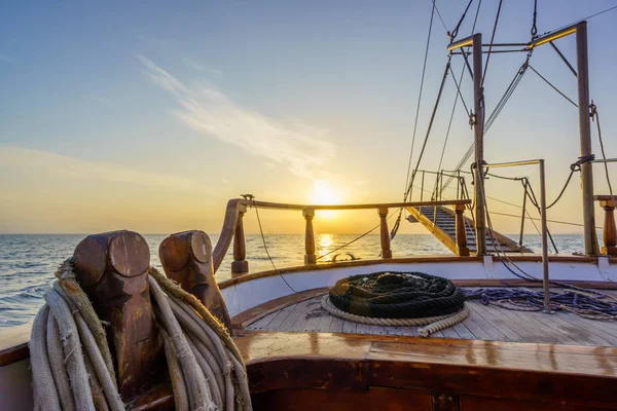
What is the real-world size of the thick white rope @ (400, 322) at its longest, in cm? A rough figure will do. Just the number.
85
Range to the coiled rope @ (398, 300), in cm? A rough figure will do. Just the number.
252
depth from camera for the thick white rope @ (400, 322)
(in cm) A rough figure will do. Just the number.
242
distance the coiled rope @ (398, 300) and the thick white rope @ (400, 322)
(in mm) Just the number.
145
